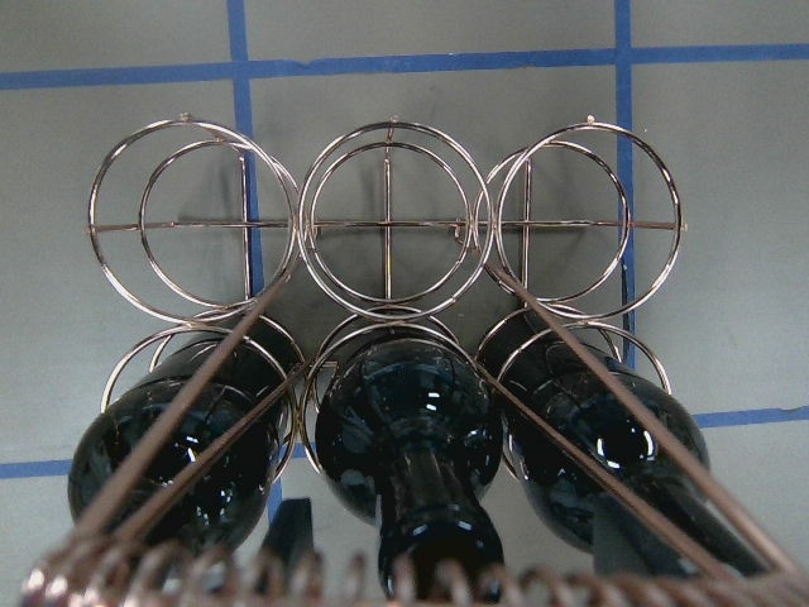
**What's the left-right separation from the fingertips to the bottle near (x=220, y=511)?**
left 7.6 centimetres

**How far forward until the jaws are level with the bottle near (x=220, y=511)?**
4.0 centimetres

